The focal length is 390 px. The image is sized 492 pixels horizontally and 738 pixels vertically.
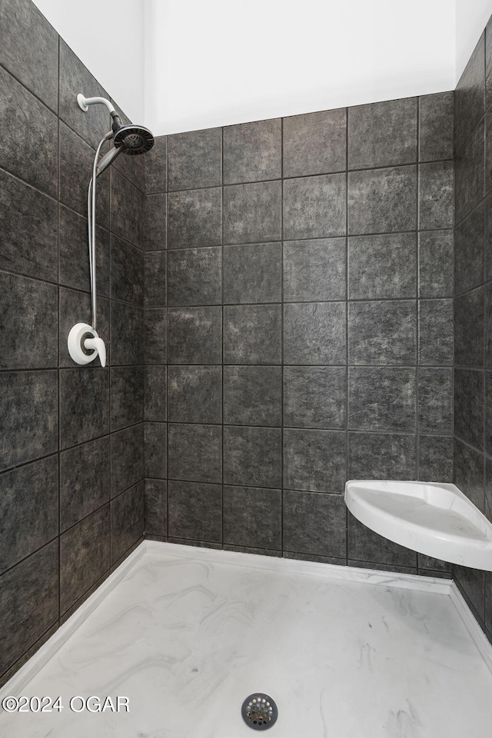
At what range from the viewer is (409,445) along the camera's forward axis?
1.65 metres

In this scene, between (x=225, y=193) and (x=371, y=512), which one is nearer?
(x=371, y=512)

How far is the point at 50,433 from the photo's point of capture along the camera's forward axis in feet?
4.20

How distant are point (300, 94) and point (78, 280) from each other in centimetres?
129

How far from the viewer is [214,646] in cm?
130

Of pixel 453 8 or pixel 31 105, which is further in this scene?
pixel 453 8

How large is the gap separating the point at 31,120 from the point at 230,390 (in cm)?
121

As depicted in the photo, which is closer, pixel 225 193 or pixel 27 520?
pixel 27 520

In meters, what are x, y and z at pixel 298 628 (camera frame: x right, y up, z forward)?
(0.19, -0.92, 1.39)

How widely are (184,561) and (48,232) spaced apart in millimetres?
1489

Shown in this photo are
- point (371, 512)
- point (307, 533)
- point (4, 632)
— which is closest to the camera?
point (4, 632)

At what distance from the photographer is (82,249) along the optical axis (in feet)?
4.72

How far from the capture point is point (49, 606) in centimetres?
128

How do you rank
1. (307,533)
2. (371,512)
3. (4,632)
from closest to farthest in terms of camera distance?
(4,632) < (371,512) < (307,533)

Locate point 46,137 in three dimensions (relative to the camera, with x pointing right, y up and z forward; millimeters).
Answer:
(-637, 740, 1250)

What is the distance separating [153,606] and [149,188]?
6.03ft

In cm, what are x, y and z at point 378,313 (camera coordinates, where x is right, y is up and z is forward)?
(56, 24, 166)

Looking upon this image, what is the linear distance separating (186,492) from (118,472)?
35 cm

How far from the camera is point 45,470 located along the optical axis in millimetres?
1261

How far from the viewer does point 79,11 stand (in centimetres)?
142

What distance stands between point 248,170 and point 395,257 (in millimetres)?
768

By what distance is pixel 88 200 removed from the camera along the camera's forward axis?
143 centimetres

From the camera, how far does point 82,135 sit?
4.71 feet
